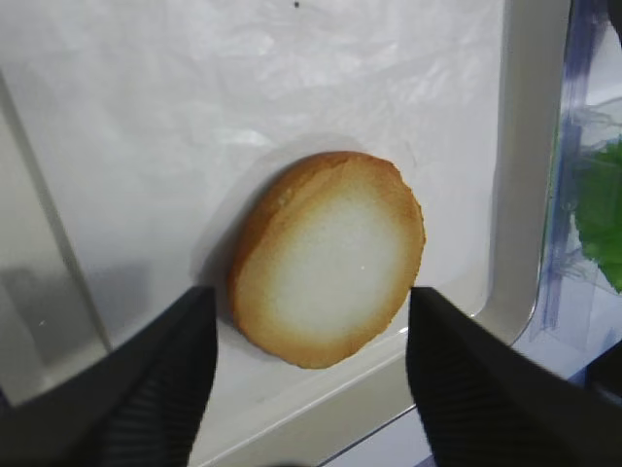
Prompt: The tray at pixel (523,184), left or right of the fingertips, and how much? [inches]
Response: 4.4 inches right

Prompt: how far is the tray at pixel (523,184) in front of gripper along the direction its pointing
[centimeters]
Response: 13.9 centimeters

